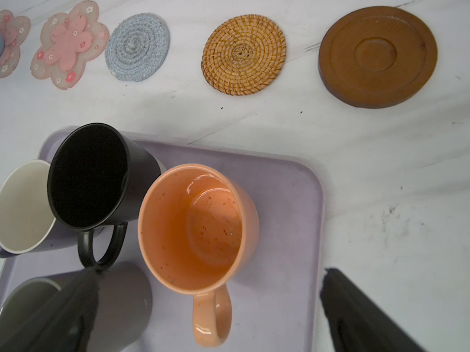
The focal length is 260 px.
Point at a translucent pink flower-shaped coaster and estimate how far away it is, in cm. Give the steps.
Position in the image: (72, 35)
Edge pixels: (38, 78), (98, 8)
Apparent span = sqrt((98 - 38)**2 + (78 - 8)**2) = 92 px
Actual span ~ 14.9 cm
Depth = focal length * actual span / apparent span = 260 * 14.9 / 92 = 42.1 cm
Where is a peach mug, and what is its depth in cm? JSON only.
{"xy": [198, 214], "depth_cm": 28.9}
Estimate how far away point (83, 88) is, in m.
0.407
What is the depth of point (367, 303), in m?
0.075
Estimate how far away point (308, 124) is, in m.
0.290
